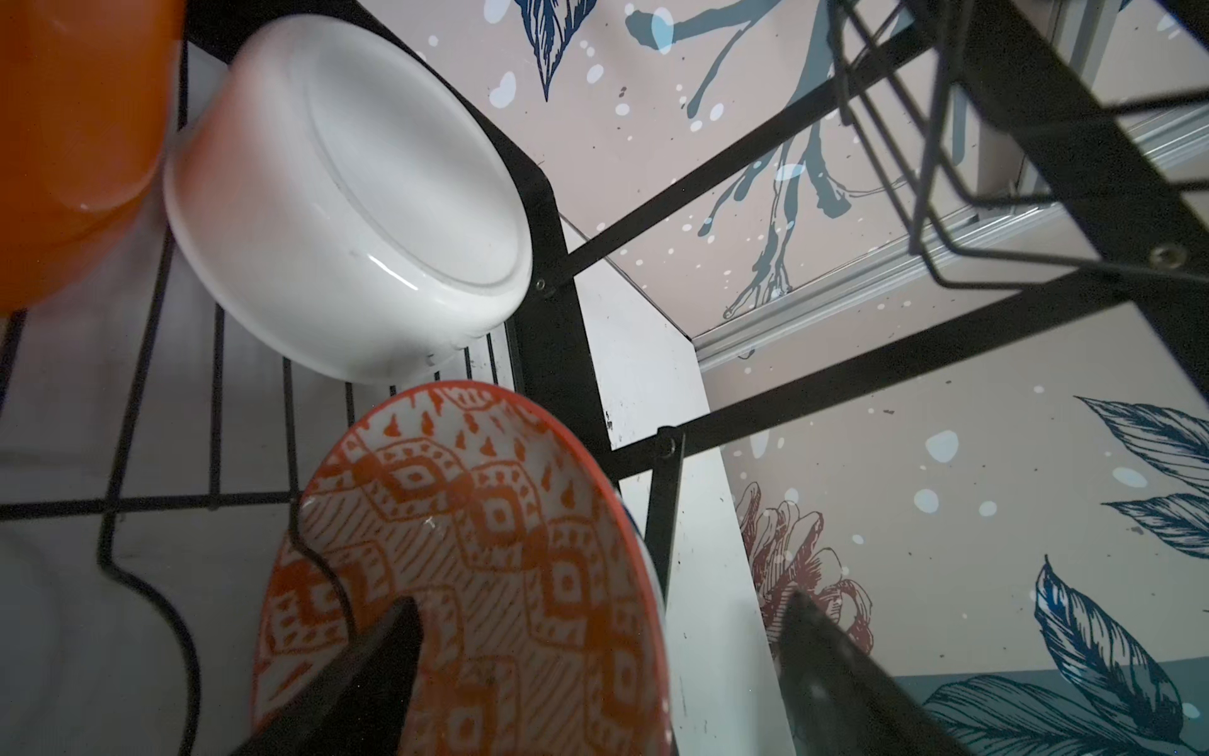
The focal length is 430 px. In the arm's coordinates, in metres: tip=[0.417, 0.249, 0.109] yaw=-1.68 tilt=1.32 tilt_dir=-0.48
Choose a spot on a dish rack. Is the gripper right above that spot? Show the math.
Dish rack: at (1072, 137)
Going straight down, the gripper lands at: (369, 652)
Error right in the image ≈ 0.036 m
Error up in the image ≈ 0.100 m
Image right, in the arm's axes = (cos(yaw), sin(yaw)) = (cos(-1.68), sin(-1.68)) = (-0.109, -0.994)
Image up, in the arm's axes = (-sin(yaw), cos(yaw)) = (0.994, -0.109)
Move = error right * image right + error up * image up = 0.036 * (-0.109, -0.994) + 0.100 * (0.994, -0.109) = (0.095, -0.047) m
New position = tip + move = (0.417, 0.249) + (0.095, -0.047) = (0.512, 0.202) m
Length of the move = sqrt(0.095^2 + (-0.047)^2) = 0.106 m
Lined up (within 0.02 m)? 0.106 >= 0.02, so no
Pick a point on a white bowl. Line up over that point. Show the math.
White bowl: at (346, 211)
Going straight down, the gripper lands at: (369, 652)
Error right in the image ≈ -0.072 m
Error up in the image ≈ 0.081 m
Image right, in the arm's axes = (cos(yaw), sin(yaw)) = (cos(-1.68), sin(-1.68)) = (-0.109, -0.994)
Image up, in the arm's axes = (-sin(yaw), cos(yaw)) = (0.994, -0.109)
Move = error right * image right + error up * image up = -0.072 * (-0.109, -0.994) + 0.081 * (0.994, -0.109) = (0.088, 0.063) m
New position = tip + move = (0.417, 0.249) + (0.088, 0.063) = (0.505, 0.312) m
Length of the move = sqrt(0.088^2 + 0.063^2) = 0.108 m
Already lined up (within 0.02 m)? 0.108 >= 0.02, so no
